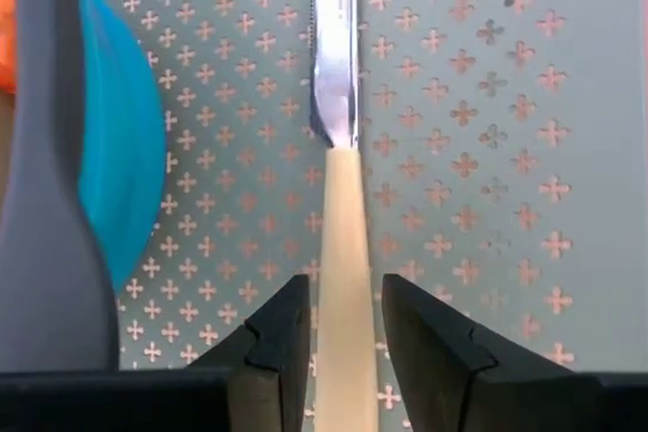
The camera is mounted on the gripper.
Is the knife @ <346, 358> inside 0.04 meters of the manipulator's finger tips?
yep
